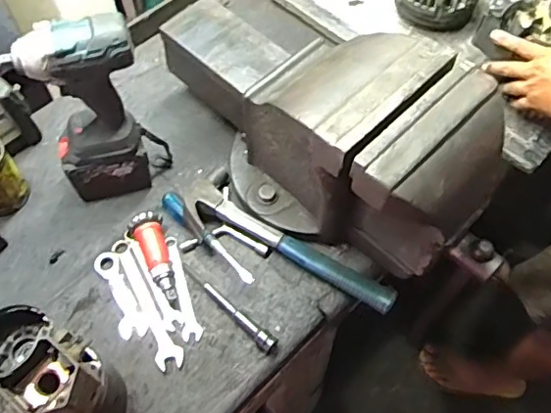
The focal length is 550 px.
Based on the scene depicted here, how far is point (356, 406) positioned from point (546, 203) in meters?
0.777

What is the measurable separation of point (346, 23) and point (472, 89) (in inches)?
18.36

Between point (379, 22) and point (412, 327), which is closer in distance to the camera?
point (379, 22)

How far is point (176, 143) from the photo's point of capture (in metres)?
0.899

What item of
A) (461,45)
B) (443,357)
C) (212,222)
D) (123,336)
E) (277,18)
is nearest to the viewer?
(123,336)

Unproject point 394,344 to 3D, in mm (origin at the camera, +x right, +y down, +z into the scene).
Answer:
(344, 397, 1581)

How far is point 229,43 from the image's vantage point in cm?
80.0

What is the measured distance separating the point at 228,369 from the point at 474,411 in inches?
40.33

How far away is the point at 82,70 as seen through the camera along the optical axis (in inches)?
25.17

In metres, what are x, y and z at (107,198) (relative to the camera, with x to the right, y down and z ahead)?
(-0.259, -0.013, 0.843)

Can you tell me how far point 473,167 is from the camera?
59.4 cm

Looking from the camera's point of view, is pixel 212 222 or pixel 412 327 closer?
pixel 212 222

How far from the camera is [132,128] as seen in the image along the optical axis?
0.770m

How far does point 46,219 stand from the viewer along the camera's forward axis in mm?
825

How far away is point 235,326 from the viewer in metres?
0.750

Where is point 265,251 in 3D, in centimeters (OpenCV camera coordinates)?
(-1.5, 6.5, 79.9)

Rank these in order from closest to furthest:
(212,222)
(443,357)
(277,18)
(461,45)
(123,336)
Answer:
1. (123,336)
2. (212,222)
3. (461,45)
4. (277,18)
5. (443,357)

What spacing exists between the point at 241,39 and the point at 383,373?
1.107 metres

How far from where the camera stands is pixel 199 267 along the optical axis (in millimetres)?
794

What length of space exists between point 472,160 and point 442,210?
0.209 ft

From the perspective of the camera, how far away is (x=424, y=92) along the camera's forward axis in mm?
603

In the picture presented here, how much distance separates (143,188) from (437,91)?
18.67 inches

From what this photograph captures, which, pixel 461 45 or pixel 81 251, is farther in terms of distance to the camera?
pixel 461 45
